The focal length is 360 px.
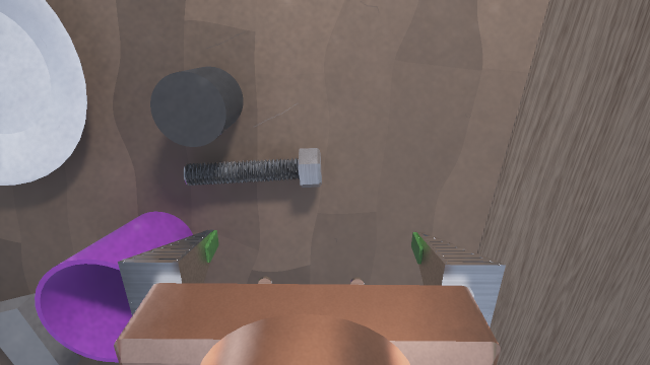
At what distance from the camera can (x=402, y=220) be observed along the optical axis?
10.96 inches

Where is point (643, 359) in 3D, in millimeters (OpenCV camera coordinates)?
(1255, 699, 1412)

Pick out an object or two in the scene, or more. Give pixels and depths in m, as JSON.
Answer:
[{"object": "bolt", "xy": [259, 170], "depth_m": 0.245}, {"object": "cup", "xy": [98, 291], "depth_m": 0.247}, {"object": "block", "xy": [29, 336], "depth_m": 0.297}, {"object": "cylinder", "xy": [196, 104], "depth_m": 0.201}]

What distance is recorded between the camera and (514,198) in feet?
3.802

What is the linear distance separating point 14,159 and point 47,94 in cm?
5.2

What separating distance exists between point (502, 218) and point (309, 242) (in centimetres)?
108.4

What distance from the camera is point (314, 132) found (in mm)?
253

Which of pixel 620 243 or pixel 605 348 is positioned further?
pixel 605 348

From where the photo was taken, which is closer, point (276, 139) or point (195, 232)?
point (276, 139)

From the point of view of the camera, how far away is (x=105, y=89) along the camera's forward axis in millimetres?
242

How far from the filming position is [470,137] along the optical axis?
25.4cm

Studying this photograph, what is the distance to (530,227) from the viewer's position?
1.198 m

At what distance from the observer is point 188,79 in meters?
0.196

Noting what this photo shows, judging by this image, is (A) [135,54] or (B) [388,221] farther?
(B) [388,221]

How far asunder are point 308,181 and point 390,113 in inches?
2.93

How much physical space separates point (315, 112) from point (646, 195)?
54.54 inches

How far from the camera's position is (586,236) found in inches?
47.66

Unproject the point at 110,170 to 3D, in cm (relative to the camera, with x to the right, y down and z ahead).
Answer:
(-15.8, -0.9, 26.4)
